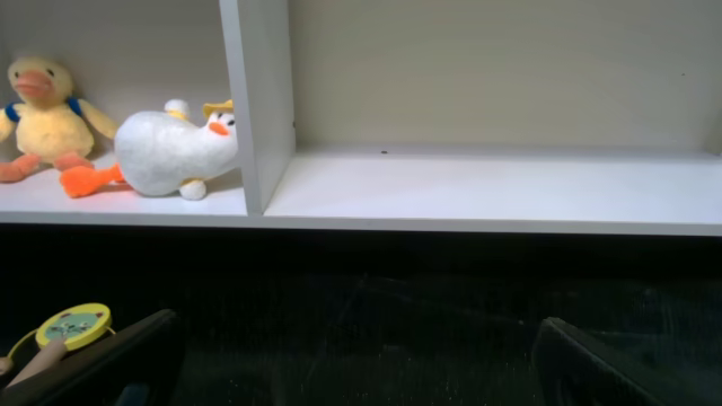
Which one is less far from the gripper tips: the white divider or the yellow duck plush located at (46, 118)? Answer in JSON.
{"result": "white divider"}

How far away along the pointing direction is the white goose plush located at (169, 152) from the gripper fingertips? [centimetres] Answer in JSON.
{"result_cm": 22}

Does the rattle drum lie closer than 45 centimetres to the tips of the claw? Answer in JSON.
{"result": true}

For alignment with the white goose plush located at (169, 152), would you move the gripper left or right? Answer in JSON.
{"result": "left"}

